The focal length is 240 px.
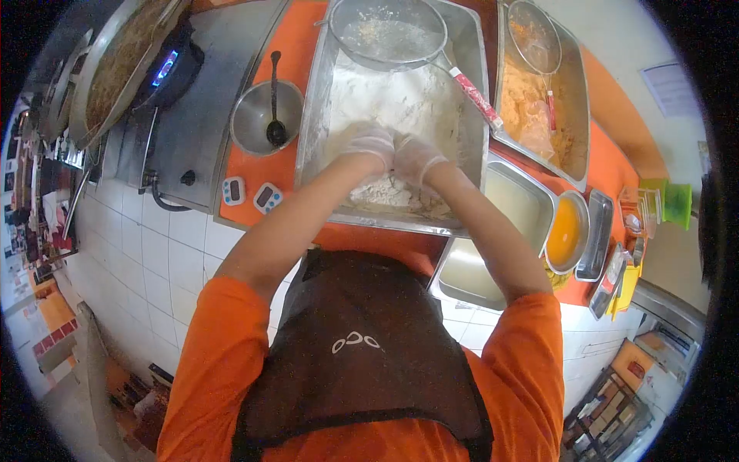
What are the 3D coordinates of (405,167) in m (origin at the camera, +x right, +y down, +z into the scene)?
(0.085, -0.107, 0.391)

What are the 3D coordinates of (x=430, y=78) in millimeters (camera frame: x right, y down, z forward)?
(172, -353, 448)

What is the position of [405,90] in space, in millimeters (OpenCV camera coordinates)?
(112, -319, 467)

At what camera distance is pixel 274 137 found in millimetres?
483

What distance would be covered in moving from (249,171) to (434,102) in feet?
1.538

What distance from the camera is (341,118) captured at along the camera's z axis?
0.479m

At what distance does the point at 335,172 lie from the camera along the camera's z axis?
318mm

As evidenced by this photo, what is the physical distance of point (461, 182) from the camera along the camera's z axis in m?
0.334

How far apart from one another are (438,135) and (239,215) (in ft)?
1.657

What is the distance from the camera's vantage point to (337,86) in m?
0.453

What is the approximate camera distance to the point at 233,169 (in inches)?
20.13

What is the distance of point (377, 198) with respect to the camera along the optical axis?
465mm

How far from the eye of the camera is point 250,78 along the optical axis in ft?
1.579

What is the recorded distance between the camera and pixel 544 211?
18.01 inches
